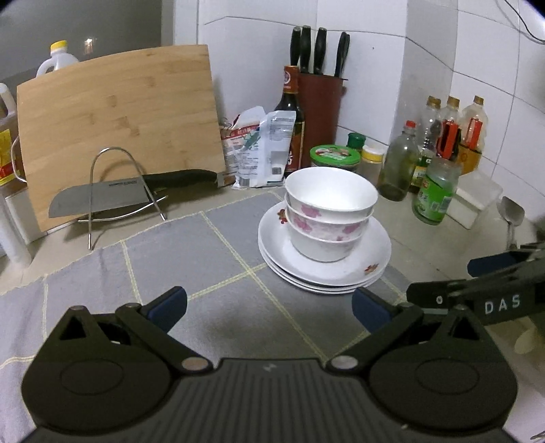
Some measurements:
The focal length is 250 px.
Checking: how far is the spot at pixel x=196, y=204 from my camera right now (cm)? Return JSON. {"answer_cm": 46.1}
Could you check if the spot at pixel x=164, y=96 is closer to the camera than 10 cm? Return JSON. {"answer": false}
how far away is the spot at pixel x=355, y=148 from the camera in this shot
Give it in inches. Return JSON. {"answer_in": 20.0}
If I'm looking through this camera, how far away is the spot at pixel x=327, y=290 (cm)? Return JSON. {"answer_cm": 28.1}
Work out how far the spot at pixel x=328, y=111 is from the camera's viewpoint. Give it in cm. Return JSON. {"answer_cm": 51.3}
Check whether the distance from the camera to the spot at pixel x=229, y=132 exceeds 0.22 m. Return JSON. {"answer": true}
